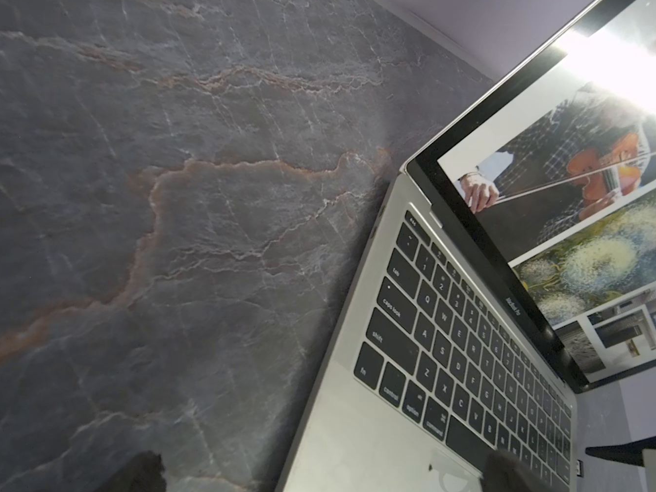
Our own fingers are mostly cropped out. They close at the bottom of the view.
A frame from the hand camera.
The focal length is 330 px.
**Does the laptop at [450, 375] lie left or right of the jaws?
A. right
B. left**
A.

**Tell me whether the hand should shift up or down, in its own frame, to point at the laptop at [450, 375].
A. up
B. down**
B.

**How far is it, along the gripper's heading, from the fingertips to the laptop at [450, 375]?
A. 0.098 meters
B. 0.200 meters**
A.

